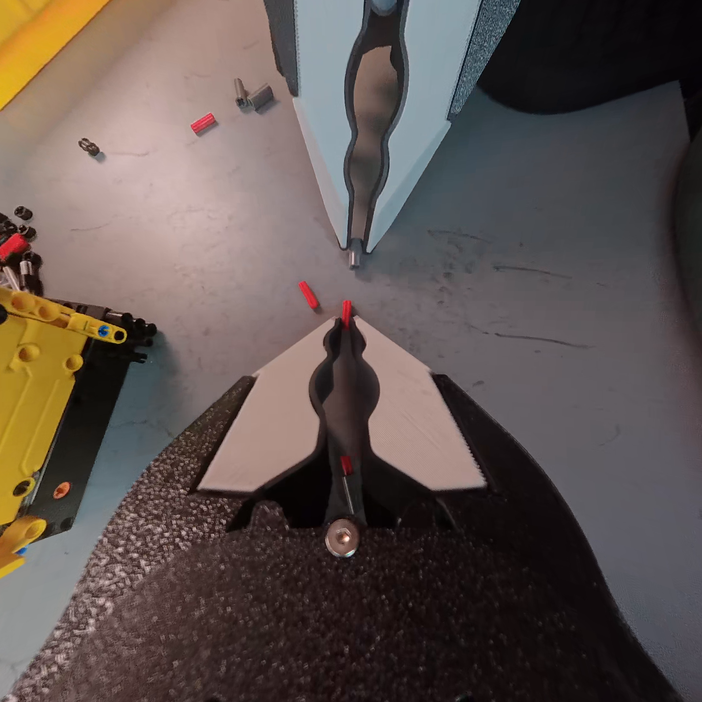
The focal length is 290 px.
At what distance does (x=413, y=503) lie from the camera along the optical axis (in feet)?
0.20

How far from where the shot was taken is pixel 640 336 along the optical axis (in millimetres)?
144

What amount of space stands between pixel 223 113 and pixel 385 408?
8.79 inches

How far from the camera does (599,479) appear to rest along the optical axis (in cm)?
13.1

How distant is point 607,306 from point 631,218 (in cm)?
5.3

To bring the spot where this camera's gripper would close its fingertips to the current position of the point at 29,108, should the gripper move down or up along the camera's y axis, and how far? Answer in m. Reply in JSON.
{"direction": "up", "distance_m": 0.154}

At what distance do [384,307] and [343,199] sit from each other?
0.182 ft

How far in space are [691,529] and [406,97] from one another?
0.700 feet

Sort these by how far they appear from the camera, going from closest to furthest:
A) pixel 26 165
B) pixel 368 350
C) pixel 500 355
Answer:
pixel 368 350, pixel 500 355, pixel 26 165

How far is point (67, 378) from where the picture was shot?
12.0 centimetres

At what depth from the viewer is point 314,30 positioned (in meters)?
0.10

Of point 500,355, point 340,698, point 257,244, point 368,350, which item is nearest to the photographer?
point 340,698

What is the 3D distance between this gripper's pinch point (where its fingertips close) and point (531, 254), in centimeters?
10.3

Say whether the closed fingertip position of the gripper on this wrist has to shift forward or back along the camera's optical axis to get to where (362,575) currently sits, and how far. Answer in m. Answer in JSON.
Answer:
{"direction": "back", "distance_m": 0.105}

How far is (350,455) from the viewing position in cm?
14.1

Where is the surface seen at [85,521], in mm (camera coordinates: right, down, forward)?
(-128, 82, 142)

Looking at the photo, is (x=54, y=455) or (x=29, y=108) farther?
(x=29, y=108)

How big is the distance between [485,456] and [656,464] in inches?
4.81

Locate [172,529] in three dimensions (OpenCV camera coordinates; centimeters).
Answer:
(-3.4, 3.4, 5.6)

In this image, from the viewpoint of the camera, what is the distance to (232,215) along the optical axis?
175 mm

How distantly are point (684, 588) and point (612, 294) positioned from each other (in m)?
0.13

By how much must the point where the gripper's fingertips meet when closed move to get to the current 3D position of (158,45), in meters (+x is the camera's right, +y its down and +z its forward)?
(-0.137, -0.203, 0.057)

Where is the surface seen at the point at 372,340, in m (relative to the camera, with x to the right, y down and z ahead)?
(0.009, -0.004, 0.115)

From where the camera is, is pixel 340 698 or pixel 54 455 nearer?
pixel 340 698

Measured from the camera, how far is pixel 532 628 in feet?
0.14

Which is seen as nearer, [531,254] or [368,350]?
[368,350]

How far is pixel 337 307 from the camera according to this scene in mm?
158
